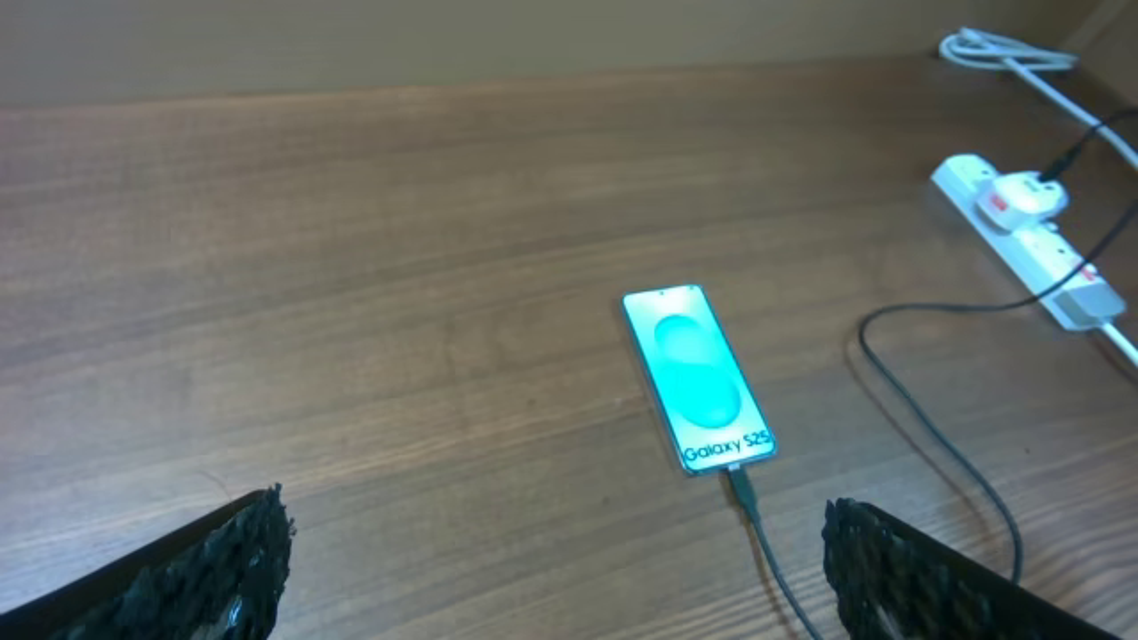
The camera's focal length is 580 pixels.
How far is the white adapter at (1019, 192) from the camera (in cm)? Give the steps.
Real size: about 4.8 cm
Endpoints: (1013, 175), (1030, 224)
Size in pixels = sqrt((1030 - 1013)^2 + (224 - 175)^2) = 52 px
Distance from the camera = focal length * real size / size in pixels = 580 * 4.8 / 52 = 53.5 cm
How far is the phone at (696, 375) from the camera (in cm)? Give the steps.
Real size: about 14.3 cm
Endpoints: (661, 288), (732, 462)
Size in pixels = sqrt((732 - 661)^2 + (462 - 288)^2) = 188 px
Distance from the camera = focal length * real size / size in pixels = 580 * 14.3 / 188 = 44.1 cm
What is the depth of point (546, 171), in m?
0.53
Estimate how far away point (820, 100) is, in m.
0.67
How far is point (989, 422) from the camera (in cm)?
44.3
